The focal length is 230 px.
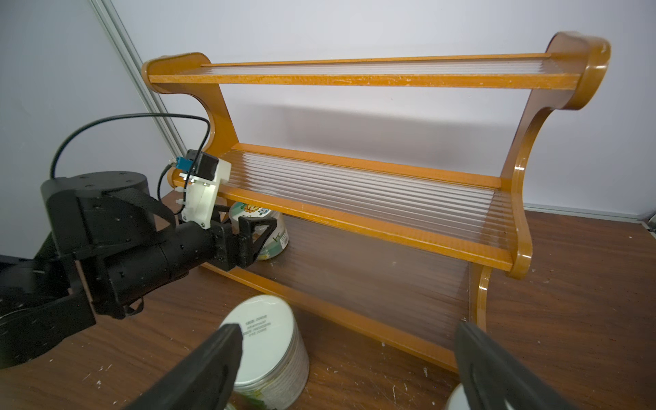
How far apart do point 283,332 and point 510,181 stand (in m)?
0.298

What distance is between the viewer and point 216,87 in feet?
1.274

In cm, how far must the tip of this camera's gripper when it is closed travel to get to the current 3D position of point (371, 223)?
17.2

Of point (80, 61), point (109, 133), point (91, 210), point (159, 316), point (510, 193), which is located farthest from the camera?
point (109, 133)

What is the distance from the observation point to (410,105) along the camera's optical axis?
1.519 ft

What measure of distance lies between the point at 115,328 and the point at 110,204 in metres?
0.276

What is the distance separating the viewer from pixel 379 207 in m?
0.288

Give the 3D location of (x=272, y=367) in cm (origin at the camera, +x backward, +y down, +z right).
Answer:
(-21.9, 14.3, -6.3)

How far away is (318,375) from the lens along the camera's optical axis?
0.965ft

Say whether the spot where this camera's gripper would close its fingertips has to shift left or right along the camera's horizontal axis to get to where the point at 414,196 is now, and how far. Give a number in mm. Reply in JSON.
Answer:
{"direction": "right", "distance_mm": 98}

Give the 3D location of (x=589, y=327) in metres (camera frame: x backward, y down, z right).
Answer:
(-0.310, 0.153, 0.342)

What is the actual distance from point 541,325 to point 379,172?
0.981 ft

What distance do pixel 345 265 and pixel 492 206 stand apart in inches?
9.86

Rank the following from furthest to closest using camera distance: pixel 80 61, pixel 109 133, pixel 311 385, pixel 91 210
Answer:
pixel 109 133
pixel 80 61
pixel 311 385
pixel 91 210

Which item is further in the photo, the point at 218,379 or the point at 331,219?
the point at 331,219

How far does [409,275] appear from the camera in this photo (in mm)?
395

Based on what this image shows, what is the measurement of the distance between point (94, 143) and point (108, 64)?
18.4cm

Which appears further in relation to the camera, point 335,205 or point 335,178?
point 335,178

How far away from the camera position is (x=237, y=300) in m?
0.382

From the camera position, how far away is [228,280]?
413 millimetres

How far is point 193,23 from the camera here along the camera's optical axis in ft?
1.656

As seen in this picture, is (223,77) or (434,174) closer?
(223,77)

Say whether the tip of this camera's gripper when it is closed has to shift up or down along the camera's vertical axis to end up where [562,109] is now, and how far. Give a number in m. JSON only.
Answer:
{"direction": "up", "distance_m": 0.119}

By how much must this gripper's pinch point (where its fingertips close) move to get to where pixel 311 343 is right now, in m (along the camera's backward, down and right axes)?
(-0.229, 0.130, -0.038)

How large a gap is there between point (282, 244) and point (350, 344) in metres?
0.215

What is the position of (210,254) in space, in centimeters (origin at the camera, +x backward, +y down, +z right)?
(-31.7, 6.1, -17.7)

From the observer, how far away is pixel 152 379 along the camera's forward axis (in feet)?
1.002
